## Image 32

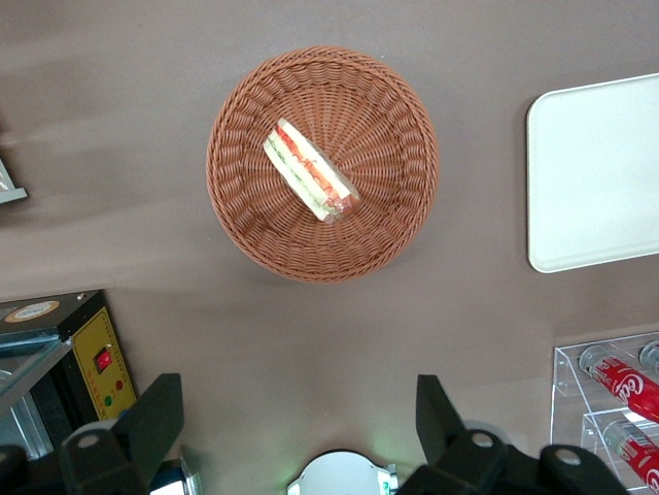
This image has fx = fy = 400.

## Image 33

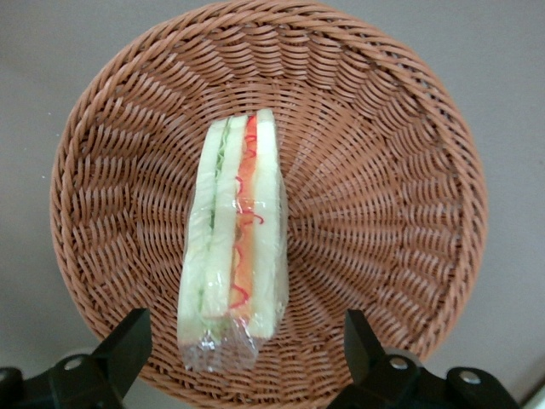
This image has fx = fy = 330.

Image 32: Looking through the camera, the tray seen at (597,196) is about 59 centimeters away.
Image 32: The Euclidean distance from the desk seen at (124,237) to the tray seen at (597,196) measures 70 centimeters.
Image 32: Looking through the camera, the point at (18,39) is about 49 centimeters away.
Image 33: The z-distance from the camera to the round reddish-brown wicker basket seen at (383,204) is 25 centimeters.
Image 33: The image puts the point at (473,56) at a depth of 24 centimeters.
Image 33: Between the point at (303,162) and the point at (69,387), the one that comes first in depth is the point at (69,387).
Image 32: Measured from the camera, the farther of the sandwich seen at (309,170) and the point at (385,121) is the point at (385,121).
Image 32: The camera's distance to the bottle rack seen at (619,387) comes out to 59 centimeters.
